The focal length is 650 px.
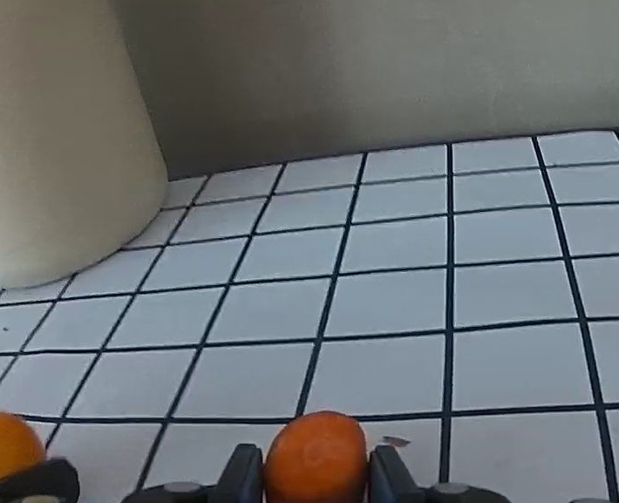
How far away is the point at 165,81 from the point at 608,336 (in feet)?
1.012

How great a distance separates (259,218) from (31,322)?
12.4 centimetres

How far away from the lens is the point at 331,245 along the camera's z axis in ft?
0.945

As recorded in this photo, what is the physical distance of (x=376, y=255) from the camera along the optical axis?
274 mm

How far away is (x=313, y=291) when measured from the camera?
262 millimetres

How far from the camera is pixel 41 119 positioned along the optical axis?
285 mm

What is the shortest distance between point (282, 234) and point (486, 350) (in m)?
0.129

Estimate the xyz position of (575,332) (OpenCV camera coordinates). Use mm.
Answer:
(90, 26, 205)

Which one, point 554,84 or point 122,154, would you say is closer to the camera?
point 122,154

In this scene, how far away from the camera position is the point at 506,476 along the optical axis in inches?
6.50

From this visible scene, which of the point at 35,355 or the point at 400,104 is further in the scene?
the point at 400,104

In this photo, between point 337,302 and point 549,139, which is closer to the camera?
point 337,302

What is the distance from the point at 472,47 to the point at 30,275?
0.272 meters

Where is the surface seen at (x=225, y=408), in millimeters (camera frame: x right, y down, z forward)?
(-29, 53, 215)

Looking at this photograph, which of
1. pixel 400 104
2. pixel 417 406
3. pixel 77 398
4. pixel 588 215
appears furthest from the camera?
pixel 400 104

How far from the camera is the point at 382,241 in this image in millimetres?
282

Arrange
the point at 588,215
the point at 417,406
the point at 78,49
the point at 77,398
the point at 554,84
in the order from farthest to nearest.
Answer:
the point at 554,84, the point at 78,49, the point at 588,215, the point at 77,398, the point at 417,406

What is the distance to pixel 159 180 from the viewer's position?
350mm

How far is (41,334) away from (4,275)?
5.5cm

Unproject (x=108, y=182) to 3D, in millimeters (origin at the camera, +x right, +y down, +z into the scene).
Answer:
(-101, -36, 318)

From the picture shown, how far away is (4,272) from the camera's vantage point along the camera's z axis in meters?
0.313

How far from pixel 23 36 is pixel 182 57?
0.439 feet

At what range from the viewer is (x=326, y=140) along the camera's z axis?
1.319 feet
